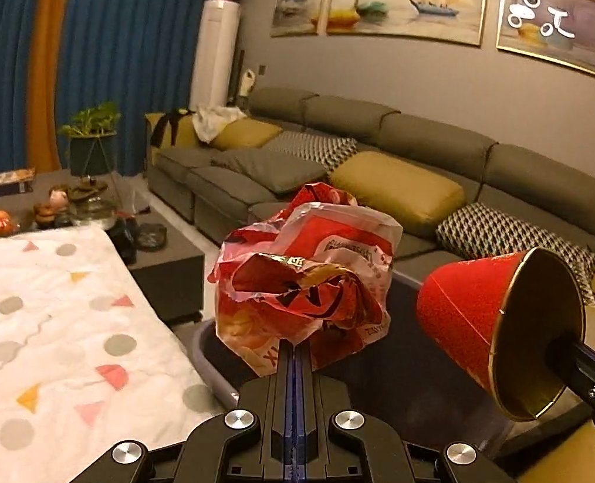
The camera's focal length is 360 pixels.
camera-to-dark bin seen at (215, 376) distance:
23 cm
camera-to-surface at (212, 109) distance:
266 cm
camera-to-surface at (267, 305) distance:
12 cm
